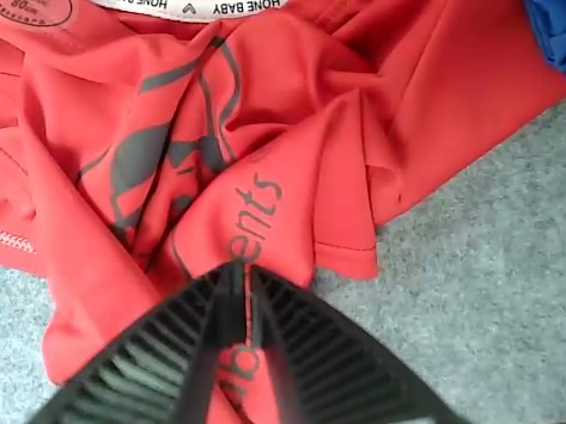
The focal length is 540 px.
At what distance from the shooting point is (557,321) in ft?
0.743

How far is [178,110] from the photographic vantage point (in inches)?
7.81

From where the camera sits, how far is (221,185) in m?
0.197

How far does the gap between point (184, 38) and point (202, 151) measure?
44mm

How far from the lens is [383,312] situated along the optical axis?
238mm

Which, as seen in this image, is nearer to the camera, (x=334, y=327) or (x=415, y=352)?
(x=334, y=327)

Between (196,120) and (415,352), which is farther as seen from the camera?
(415,352)

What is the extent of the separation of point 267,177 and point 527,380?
0.476 feet

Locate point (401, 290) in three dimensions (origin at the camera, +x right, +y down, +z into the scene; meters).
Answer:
(0.051, 0.034, 0.234)

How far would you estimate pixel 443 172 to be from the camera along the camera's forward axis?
7.45 inches

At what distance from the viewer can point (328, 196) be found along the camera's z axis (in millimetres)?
186

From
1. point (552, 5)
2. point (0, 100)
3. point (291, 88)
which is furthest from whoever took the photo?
point (0, 100)

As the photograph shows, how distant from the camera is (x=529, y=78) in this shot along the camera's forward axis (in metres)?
0.184

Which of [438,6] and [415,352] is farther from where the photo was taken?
[415,352]

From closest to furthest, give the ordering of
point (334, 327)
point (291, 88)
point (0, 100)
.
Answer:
point (334, 327) < point (291, 88) < point (0, 100)

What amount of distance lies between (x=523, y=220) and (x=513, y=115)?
0.162 feet

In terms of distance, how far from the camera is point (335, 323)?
109mm

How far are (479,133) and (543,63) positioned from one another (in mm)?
31

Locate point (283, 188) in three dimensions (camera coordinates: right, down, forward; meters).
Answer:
(0.000, -0.008, 0.182)

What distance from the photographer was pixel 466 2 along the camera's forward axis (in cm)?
17.4

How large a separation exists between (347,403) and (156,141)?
5.21 inches

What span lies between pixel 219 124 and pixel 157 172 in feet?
0.104

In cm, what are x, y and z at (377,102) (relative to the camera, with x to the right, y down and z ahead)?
(3.2, -3.7, 17.9)
